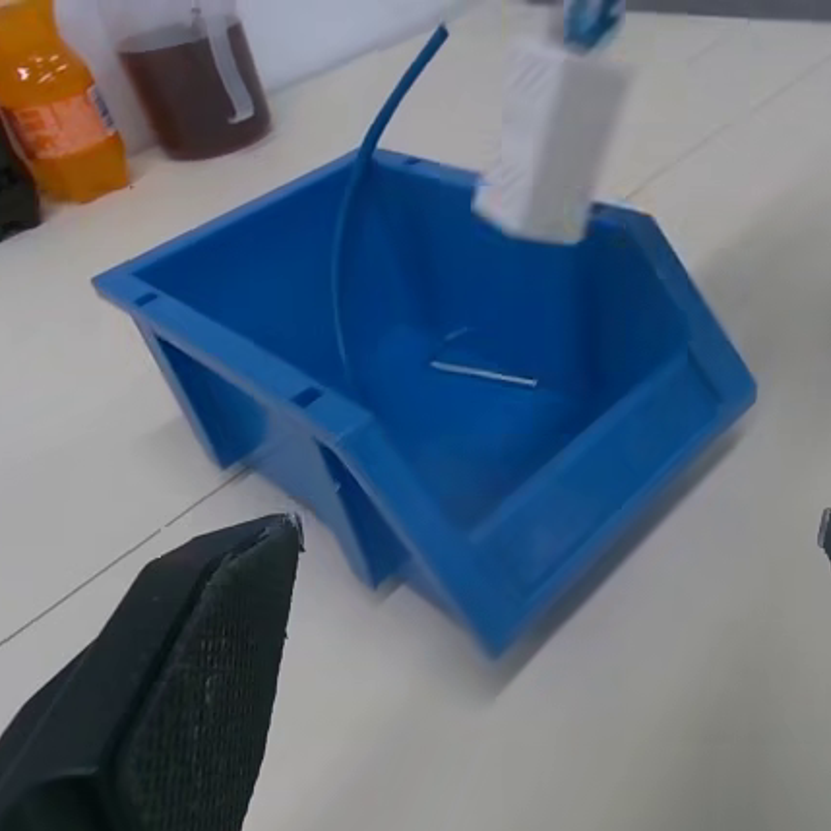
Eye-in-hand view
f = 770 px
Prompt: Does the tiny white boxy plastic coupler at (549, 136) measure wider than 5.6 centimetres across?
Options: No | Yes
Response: No

